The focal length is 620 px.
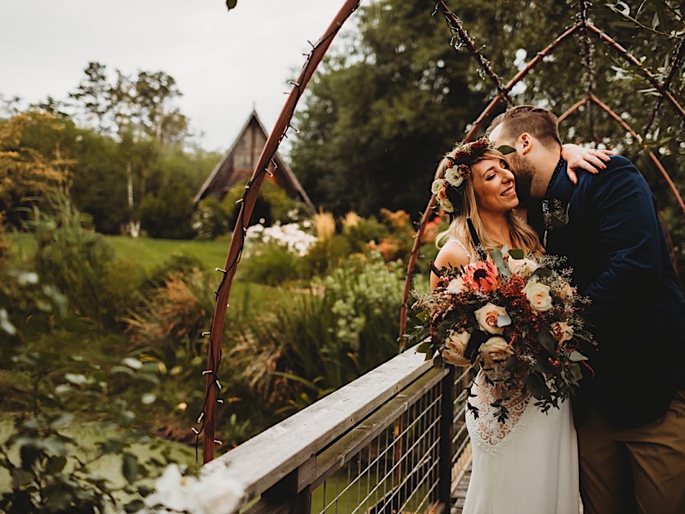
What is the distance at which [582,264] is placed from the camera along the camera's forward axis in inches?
80.0

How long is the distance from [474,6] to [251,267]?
19.2 feet

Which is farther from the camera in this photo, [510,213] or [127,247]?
[127,247]

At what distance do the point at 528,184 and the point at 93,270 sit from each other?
6.74 metres

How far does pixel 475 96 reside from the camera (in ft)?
52.3

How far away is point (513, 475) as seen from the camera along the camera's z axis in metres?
1.90

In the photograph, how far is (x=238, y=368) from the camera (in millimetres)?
5706

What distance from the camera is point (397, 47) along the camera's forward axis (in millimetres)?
16944

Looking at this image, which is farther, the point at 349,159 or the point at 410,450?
the point at 349,159

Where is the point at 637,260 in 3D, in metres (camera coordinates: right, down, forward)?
(0.84, 0.01, 1.74)

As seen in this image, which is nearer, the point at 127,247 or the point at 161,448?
the point at 161,448

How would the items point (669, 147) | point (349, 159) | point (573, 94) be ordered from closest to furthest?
point (669, 147), point (573, 94), point (349, 159)

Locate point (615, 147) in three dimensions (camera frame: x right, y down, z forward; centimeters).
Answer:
(261, -105, 589)

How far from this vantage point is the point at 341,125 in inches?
708

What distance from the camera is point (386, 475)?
2.01m

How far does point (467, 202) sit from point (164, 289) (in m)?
5.75

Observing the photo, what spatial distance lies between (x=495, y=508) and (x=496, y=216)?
929mm

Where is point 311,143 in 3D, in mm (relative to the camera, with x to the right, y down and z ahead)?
(-1083, -4007, 21867)

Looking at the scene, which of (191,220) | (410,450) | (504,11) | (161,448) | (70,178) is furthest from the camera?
(191,220)

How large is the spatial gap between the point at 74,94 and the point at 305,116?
9423mm

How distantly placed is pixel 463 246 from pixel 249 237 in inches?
293

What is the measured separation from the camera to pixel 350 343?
4.98 m

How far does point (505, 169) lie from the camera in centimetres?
204
